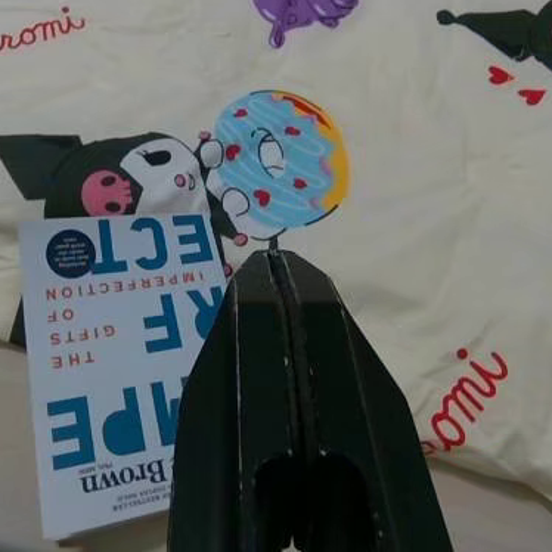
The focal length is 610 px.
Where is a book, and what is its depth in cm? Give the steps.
Pixel: (114, 360)
Opposite edges: (118, 216), (142, 516)
Size in pixels = sqrt((142 - 118)^2 + (516 - 216)^2) = 301 px
True size ≈ 19.4 cm
Distance from the camera = focal length * true size / size in pixels = 610 * 19.4 / 301 = 39.3 cm
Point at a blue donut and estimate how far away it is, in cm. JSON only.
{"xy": [276, 160], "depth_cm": 49.3}
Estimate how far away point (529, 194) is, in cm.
47.3
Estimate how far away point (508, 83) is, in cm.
54.4
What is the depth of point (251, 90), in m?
0.533
